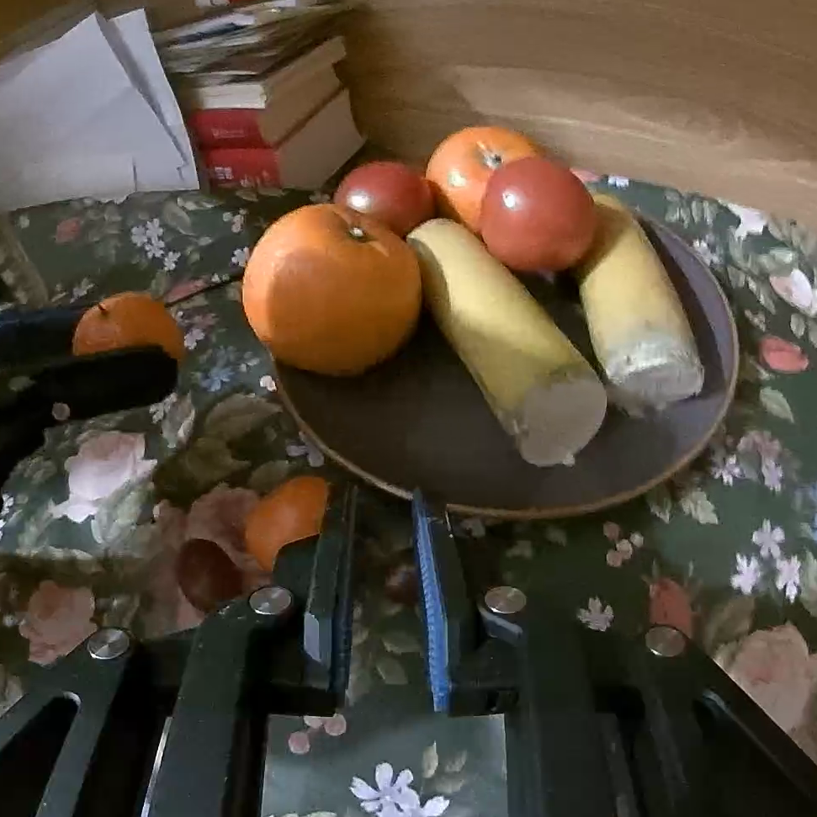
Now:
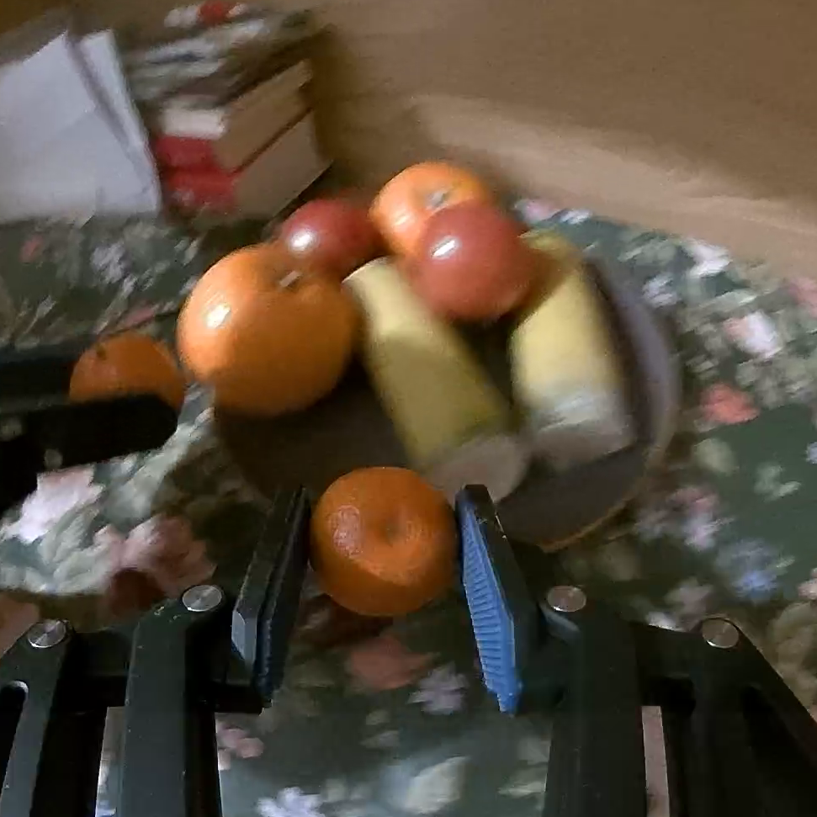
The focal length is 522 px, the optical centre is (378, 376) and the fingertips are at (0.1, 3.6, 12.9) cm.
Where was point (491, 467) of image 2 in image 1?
[574, 413]
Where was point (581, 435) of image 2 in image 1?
[657, 378]
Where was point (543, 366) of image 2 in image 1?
[616, 313]
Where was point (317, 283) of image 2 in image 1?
[382, 238]
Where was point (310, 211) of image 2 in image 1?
[363, 173]
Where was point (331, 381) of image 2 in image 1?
[403, 336]
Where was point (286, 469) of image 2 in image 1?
[362, 429]
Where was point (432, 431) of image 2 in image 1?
[510, 381]
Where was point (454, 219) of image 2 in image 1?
[515, 173]
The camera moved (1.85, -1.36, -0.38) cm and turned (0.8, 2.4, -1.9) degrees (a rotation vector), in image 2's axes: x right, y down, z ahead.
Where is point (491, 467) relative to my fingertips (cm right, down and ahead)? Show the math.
Match in image 1: (574, 413)
Lens distortion: too large to triangulate
Depth by eye ≈ 16.1 cm
Right of the camera = (x - centre x) · depth / focal length = (491 - 378) · 16.1 / 522 = 3.5 cm
Down from the camera = (y - centre y) · depth / focal length = (467 - 376) · 16.1 / 522 = 2.8 cm
Offset = (right, down, depth) - fingertips = (3.5, 2.8, 16.1) - (0.1, 3.6, 12.9) = (3.4, -0.8, 3.2) cm
Between the fingers? no
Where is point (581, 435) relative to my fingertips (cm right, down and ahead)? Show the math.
Match in image 1: (657, 378)
Lens distortion: too large to triangulate
Depth by eye ≈ 16.1 cm
Right of the camera ≈ 6.7 cm
Down from the camera ≈ 1.9 cm
Offset = (right, down, depth) - fingertips = (6.7, 1.9, 16.1) - (0.1, 3.6, 12.9) = (6.6, -1.7, 3.2) cm
Between the fingers? no
